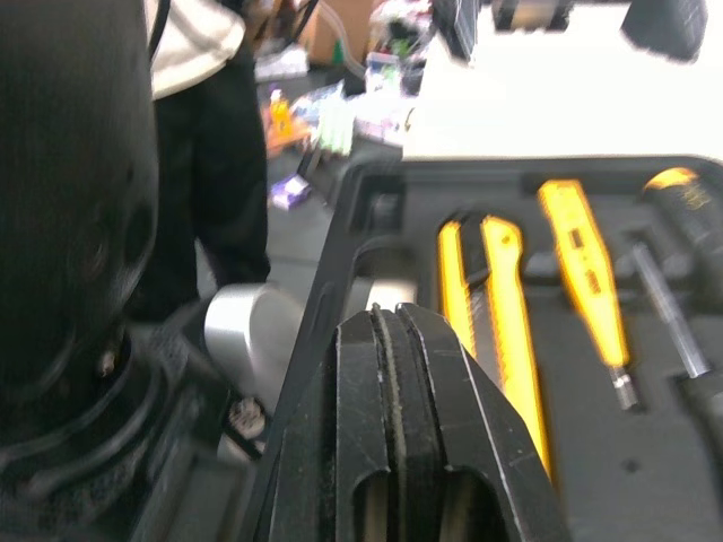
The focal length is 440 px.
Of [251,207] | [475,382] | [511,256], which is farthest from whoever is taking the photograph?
[251,207]

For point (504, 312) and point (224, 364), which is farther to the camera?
point (224, 364)

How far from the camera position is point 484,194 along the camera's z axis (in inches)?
8.82

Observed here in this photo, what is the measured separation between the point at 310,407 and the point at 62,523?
0.717 ft

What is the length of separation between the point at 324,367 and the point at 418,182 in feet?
0.596

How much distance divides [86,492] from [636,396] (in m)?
0.245

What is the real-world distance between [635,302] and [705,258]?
1.62 inches

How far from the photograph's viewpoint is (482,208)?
0.708 feet

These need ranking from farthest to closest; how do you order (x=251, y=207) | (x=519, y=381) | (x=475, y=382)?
(x=251, y=207), (x=519, y=381), (x=475, y=382)

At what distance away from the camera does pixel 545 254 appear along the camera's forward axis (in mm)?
190

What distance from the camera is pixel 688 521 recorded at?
0.112 meters

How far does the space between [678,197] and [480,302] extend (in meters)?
0.112

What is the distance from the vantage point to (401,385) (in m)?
0.067

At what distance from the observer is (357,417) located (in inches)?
2.42

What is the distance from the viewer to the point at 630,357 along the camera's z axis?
150 millimetres

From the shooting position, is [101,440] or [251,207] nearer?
[101,440]

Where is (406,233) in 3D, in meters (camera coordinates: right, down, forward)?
(0.020, -0.017, 0.207)

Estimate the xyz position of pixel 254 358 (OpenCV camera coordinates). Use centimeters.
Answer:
(-8.7, 7.0, 35.5)

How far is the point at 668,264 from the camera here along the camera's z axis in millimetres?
179

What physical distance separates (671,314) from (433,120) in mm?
222

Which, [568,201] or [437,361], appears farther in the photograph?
[568,201]

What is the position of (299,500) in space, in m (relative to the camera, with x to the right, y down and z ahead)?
(-0.008, 0.029, 0.055)

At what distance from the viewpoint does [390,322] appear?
0.079 meters
